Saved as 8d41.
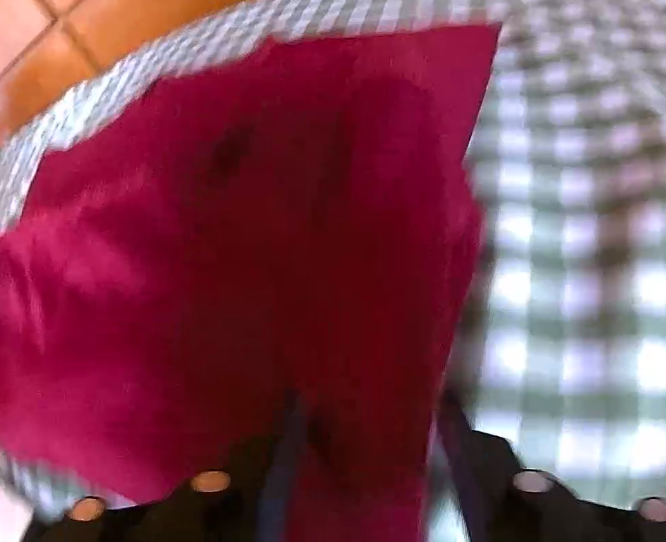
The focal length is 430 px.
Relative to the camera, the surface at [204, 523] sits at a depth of 6.6 cm.
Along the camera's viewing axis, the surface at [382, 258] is 16.3 cm out.
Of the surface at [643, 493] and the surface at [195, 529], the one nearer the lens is the surface at [195, 529].
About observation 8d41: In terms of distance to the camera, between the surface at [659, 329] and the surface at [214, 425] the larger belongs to the surface at [214, 425].
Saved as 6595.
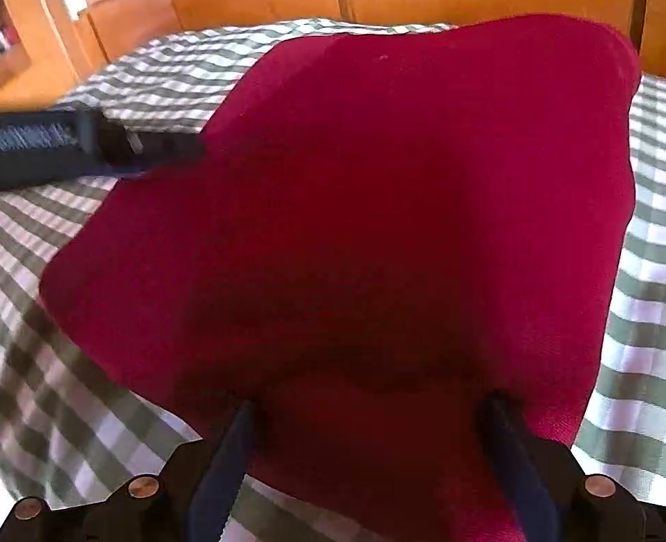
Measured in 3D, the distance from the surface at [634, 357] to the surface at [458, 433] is 11.2 cm.
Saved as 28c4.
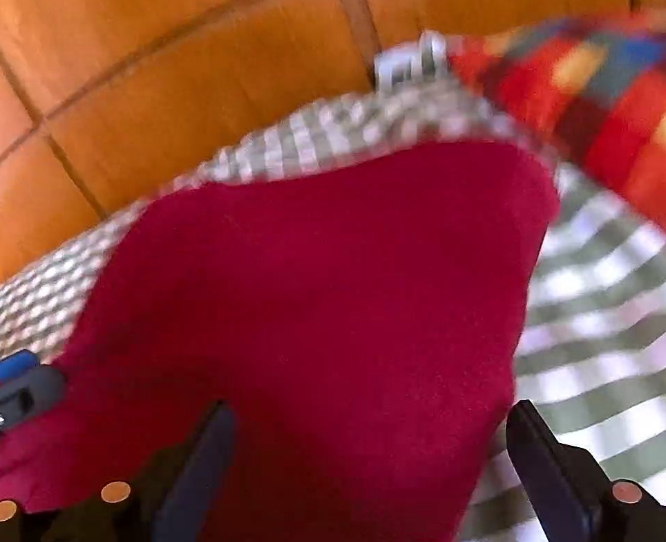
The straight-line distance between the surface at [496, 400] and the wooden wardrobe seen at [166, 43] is 45.1 cm.
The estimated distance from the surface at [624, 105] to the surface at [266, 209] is 21.5 cm.
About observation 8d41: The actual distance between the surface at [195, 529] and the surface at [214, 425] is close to 9.7 cm.
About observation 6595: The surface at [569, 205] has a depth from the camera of 11.2 cm.
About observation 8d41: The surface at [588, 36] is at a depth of 21.2 cm.
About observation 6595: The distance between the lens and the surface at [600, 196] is 11.2 cm.
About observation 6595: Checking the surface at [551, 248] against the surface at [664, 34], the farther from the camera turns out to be the surface at [664, 34].
